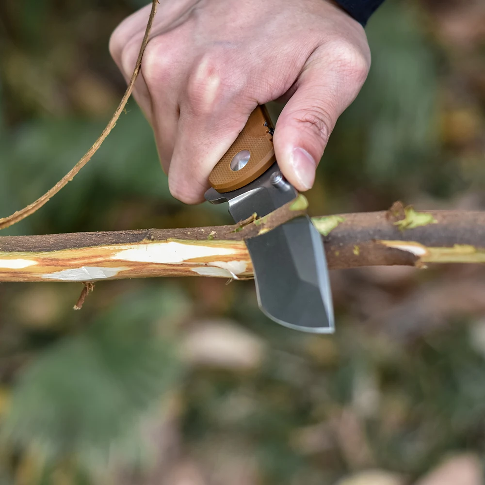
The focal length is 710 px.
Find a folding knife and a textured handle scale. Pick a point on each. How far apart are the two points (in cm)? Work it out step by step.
Folding knife: pixel (281, 245), depth ~ 36.1 cm
Textured handle scale: pixel (255, 148), depth ~ 39.2 cm
Offset across the image ~ 5.5 cm
Depth offset = 39.2 - 36.1 = 3.1 cm
Straight-line distance = sqrt(offset across the image**2 + depth offset**2) = sqrt(5.5**2 + 3.1**2) = 6.3 cm
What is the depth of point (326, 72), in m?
0.393
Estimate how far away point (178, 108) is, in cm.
42.8
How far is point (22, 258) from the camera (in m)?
0.383
